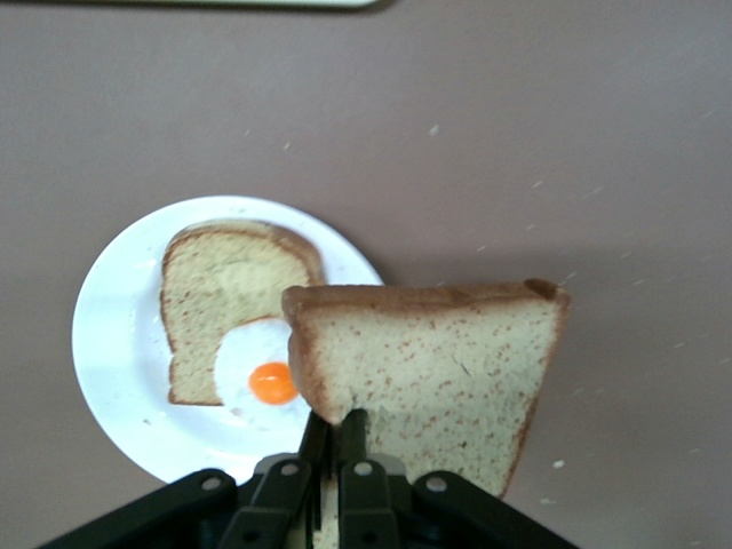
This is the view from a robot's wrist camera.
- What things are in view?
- There are two slices of bread, a fried egg, a white plate, a black gripper, some small crumbs or flecks on a brownish surface, and part of a pale object at the top edge.
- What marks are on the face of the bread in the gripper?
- It has small reddish-brown speckles.
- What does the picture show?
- A black gripper holds a slice of bread beside a white plate that has another slice of bread and a fried egg on it.
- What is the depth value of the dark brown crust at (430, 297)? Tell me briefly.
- About 17.4 cm.
